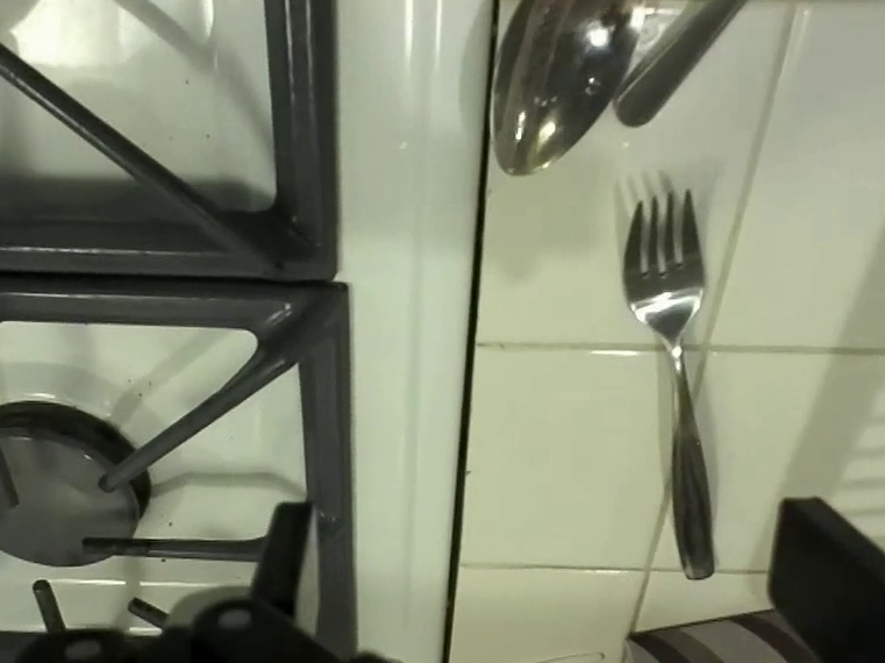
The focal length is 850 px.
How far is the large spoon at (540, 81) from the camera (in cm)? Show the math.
Real size: about 3.4 cm
Opposite edges: (496, 76), (616, 92)
Size in the image = sqrt((616 - 496)^2 + (92 - 76)^2) = 121 px
Depth = focal length * real size / size in the image = 850 * 3.4 / 121 = 23.9 cm
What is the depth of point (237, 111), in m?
0.286
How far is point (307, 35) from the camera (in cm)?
23.8
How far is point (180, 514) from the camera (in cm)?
41.3
